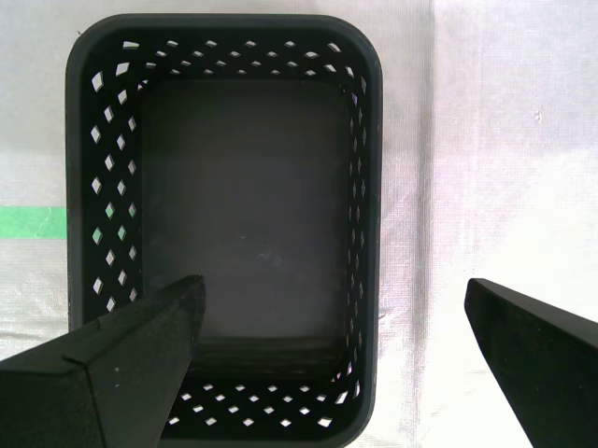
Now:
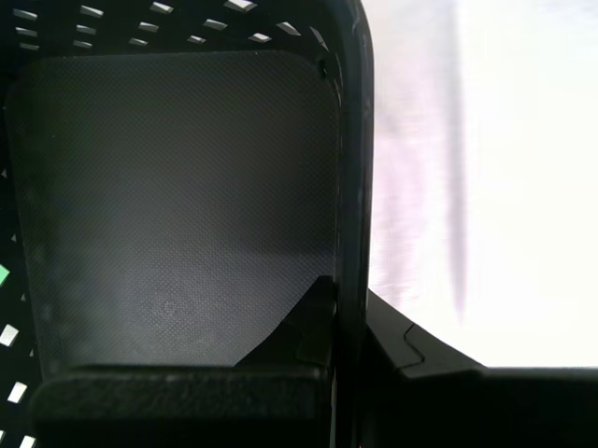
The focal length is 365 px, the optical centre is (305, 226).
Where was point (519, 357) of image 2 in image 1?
[469, 349]
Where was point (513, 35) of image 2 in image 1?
[477, 22]
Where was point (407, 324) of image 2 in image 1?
on the gripper
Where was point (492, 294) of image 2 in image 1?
[444, 282]
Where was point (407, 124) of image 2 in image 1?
hidden
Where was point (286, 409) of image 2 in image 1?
on the gripper
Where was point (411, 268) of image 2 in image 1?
hidden
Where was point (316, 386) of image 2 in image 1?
on the gripper
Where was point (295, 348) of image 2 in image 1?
on the gripper
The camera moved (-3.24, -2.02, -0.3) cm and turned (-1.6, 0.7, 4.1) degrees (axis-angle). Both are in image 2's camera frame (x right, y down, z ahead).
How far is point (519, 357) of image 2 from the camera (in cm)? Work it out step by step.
Match in image 1: (469, 349)
Lens distortion: small
With the camera's turn undone = (469, 349) rotated by (1.6, -0.7, -4.1) degrees = (470, 325)
Disparity in x = 470 − 519 = -49 px
Pixels from centre = 470 − 305 = 165 px
Depth = (focal length × move right − pixels from centre × move ahead) / disparity = (365 × (-3.24) − 165 × (-0.3)) / (-49) = (-1182.6 − (-49.5)) / (-49) = -1133.1 / (-49) = 23.1 cm
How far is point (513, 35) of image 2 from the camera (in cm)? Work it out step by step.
Match in image 1: (477, 22)
Lens distortion: small
With the camera's turn undone = (477, 22) rotated by (1.6, -0.7, -4.1) degrees = (459, -2)
Disparity in x = 459 − 513 = -54 px
Pixels from centre = 459 − 305 = 154 px
Depth = (focal length × move right − pixels from centre × move ahead) / disparity = (365 × (-3.24) − 154 × (-0.3)) / (-54) = (-1182.6 − (-46.2)) / (-54) = -1136.4 / (-54) = 21.0 cm
